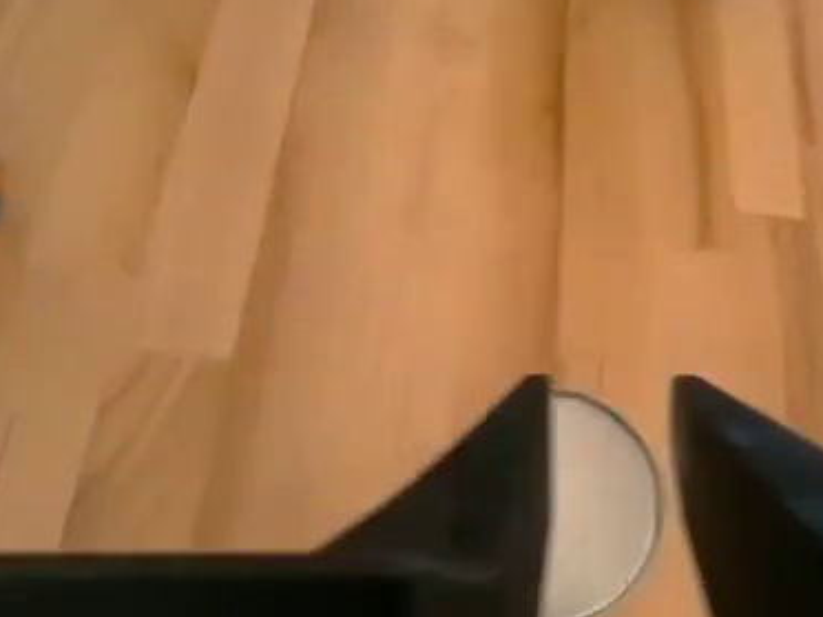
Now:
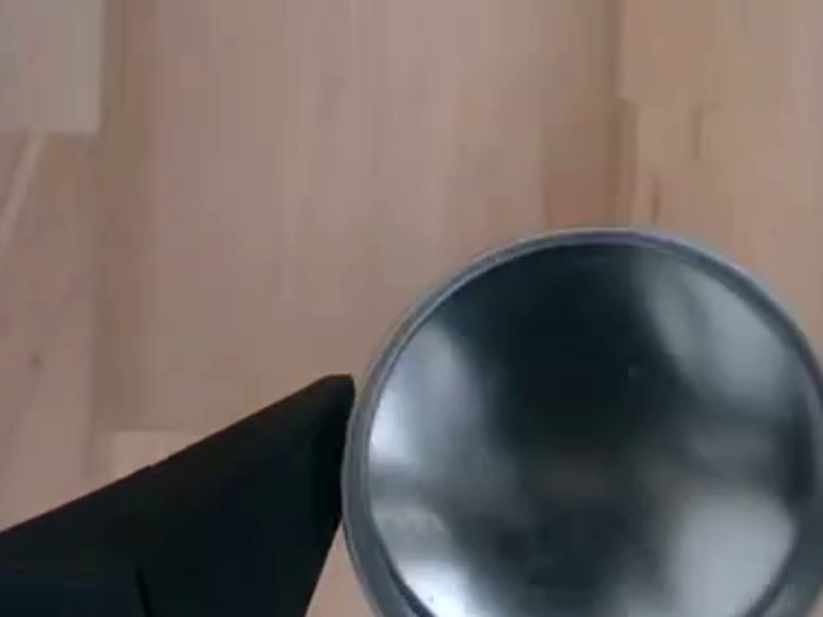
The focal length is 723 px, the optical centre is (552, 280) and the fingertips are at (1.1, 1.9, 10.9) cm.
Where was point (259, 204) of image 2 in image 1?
[330, 414]
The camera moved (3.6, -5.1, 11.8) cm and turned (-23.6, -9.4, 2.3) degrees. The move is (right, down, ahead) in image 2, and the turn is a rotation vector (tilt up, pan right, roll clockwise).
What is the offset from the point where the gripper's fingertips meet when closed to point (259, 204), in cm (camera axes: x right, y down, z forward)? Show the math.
Match in image 1: (330, 414)
Lens distortion: small
With the camera's turn undone = (330, 414) rotated by (23.6, 9.4, -2.3) degrees = (454, 118)
Disparity in x = 454 - 259 = 195 px
Pixels from centre = 454 - 552 = -98 px
Depth = (focal length × move right - pixels from centre × move ahead) / disparity = (723 × 3.6 - (-98) × 11.8) / 195 = (2602.8 - (-1156.4)) / 195 = 3759.2 / 195 = 19.3 cm
Right of the camera = (x - centre x) × depth / focal length = (259 - 552) × 19.3 / 723 = -7.8 cm
Down from the camera = (y - centre y) × depth / focal length = (204 - 280) × 19.3 / 723 = -2.0 cm
From the fingertips = (right, down, depth) - fingertips = (-7.8, -2.0, 19.3) - (1.1, 1.9, 10.9) = (-8.9, -3.9, 8.4) cm
Would closing now pinch that exact spot? no
